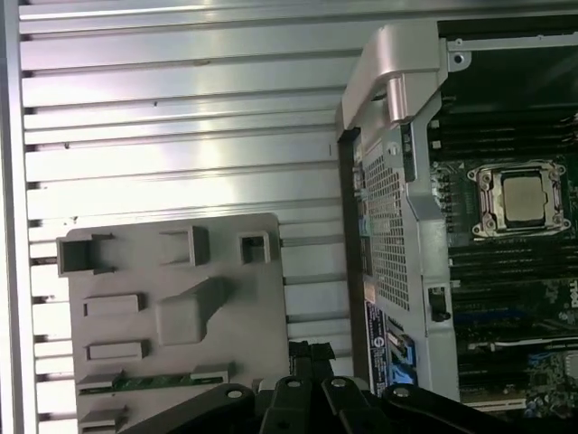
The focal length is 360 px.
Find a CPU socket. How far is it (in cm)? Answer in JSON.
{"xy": [520, 193], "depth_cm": 35.6}
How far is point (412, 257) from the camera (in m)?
0.22
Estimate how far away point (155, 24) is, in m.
0.38
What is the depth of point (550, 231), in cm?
36.0
